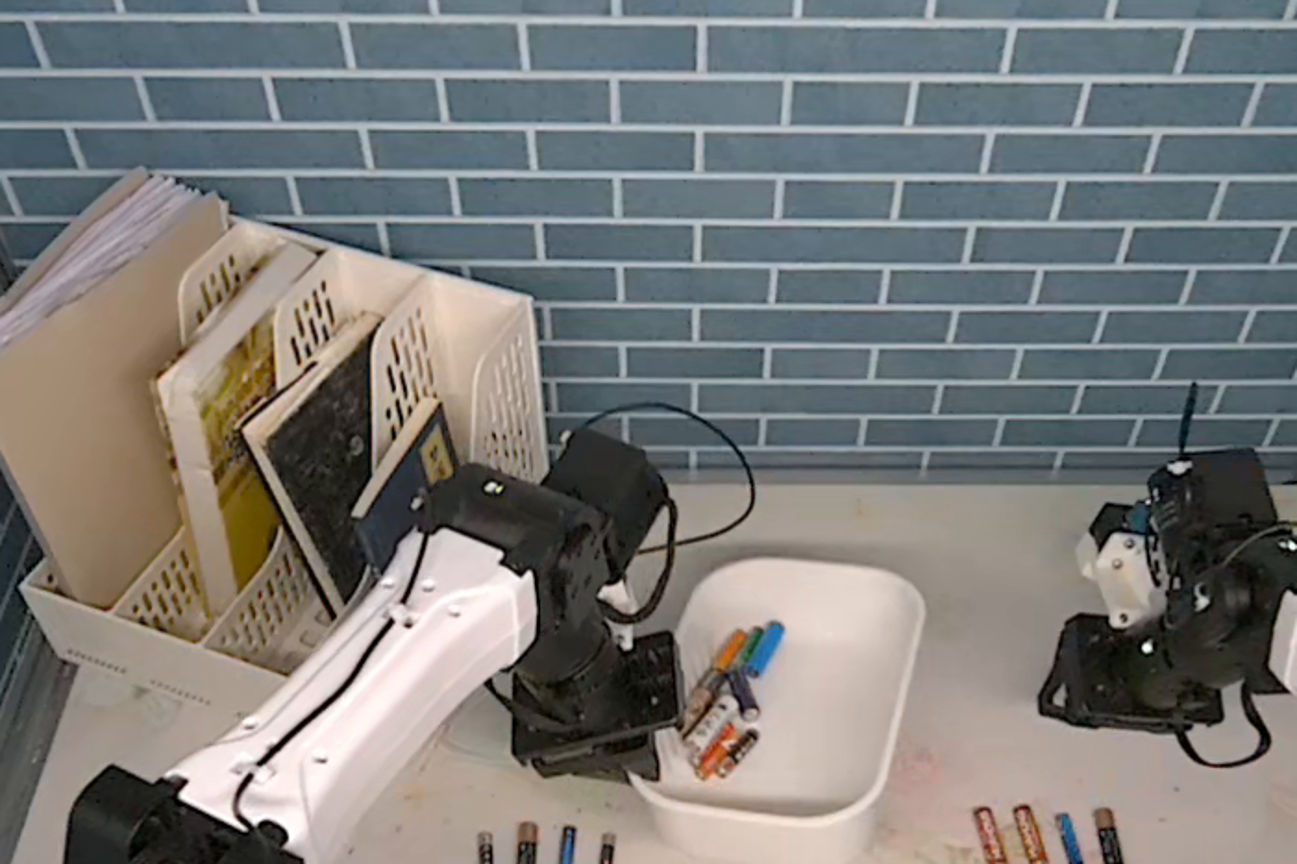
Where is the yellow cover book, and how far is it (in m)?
(202, 400), 0.916 m
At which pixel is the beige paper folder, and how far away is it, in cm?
(63, 370), 91.2 cm
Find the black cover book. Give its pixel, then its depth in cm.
(311, 444), 99.5 cm
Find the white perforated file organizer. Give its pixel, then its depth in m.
(222, 585), 1.056 m
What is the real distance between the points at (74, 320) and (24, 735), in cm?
38.0
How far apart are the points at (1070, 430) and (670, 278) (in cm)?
39.7
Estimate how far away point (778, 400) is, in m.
1.239
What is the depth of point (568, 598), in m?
0.653
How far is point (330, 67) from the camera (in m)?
0.969
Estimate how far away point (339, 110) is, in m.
0.993
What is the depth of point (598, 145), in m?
1.014
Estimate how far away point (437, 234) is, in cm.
107.2
